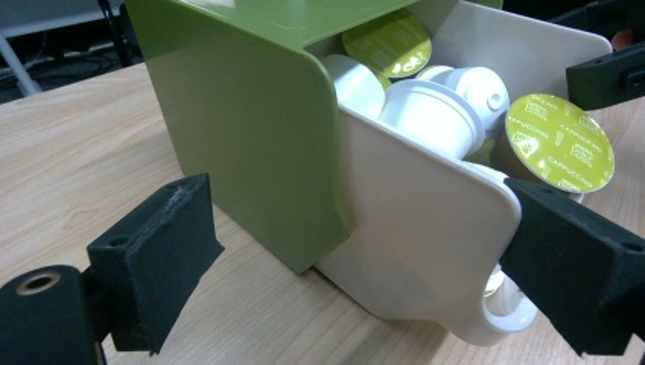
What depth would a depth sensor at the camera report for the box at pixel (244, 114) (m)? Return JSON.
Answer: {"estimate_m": 0.136}
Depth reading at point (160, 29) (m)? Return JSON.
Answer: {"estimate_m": 0.149}
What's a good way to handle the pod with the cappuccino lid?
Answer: Hold it gently by its sides, without piercing the lid.
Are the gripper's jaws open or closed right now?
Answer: They are open.
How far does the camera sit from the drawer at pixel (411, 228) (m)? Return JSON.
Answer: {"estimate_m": 0.096}
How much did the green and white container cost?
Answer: The photo can't show what the container cost.
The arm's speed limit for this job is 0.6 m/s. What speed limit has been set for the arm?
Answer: The arm's speed limit is set to 0.6 m/s.
